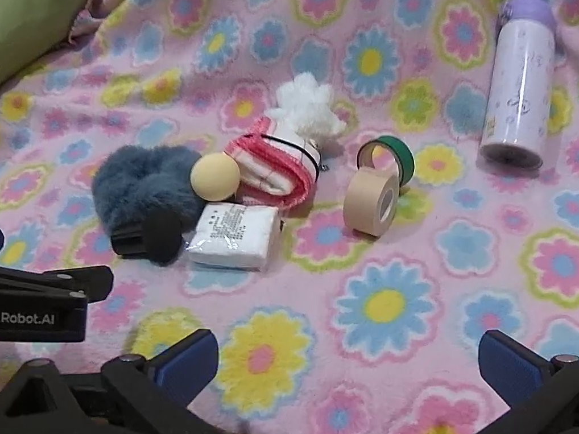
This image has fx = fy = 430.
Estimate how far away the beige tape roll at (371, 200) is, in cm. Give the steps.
True span ≈ 4.6 cm
Opposite edges: (364, 232), (376, 170)
Span in the image = √((376 - 364)² + (232 - 170)²) = 63 px
Distance from the camera = focal length × true span / span in the image = 430 × 4.6 / 63 = 31.4 cm
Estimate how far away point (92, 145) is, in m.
0.417
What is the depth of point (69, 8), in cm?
45.6
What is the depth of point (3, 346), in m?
0.234
